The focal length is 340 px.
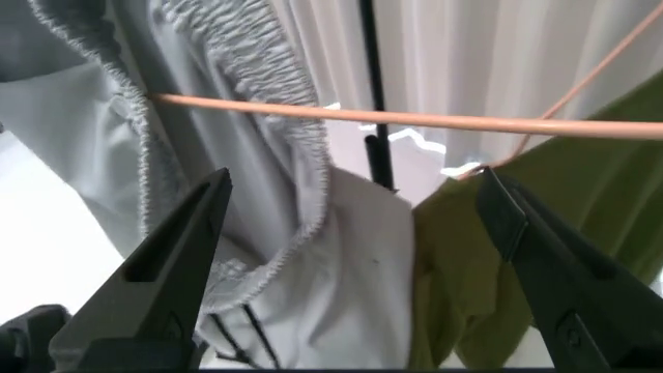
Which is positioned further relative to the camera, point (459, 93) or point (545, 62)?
point (459, 93)

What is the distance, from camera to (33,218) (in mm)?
1941

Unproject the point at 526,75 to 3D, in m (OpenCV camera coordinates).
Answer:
(0.637, -0.356, 1.056)

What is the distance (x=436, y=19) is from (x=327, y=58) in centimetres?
71.9

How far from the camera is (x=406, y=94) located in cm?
158.7

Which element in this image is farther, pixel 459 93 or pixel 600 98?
pixel 459 93

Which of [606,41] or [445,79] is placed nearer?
[606,41]

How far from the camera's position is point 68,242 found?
173.8 centimetres

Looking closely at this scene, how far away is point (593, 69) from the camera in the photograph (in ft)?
2.933

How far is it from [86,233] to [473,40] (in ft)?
6.655

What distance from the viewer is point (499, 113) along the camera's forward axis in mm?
1229

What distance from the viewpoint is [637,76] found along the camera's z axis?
0.821 meters

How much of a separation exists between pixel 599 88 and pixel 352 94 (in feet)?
3.604

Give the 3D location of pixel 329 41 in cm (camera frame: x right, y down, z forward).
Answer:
(1.0, -72.4, 167.1)

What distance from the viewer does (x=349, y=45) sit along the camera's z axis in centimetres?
156.6

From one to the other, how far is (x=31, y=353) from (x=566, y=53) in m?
1.282

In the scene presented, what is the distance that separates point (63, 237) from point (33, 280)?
9.70 inches

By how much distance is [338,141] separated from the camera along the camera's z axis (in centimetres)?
183.2

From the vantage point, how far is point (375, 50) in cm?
49.6

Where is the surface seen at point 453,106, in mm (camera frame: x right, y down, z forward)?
(491, -314, 1304)

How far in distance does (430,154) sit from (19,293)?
207.3 cm
